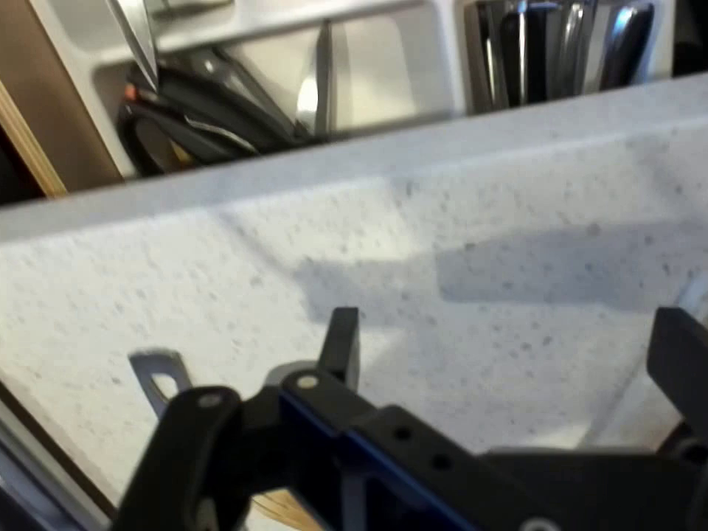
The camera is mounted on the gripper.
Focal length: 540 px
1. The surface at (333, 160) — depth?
19.3 centimetres
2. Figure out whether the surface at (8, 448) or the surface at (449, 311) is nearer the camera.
the surface at (449, 311)
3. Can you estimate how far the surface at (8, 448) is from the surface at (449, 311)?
20.9 centimetres
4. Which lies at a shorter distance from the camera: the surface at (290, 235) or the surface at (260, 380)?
the surface at (290, 235)
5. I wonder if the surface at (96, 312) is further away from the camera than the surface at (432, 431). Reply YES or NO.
YES
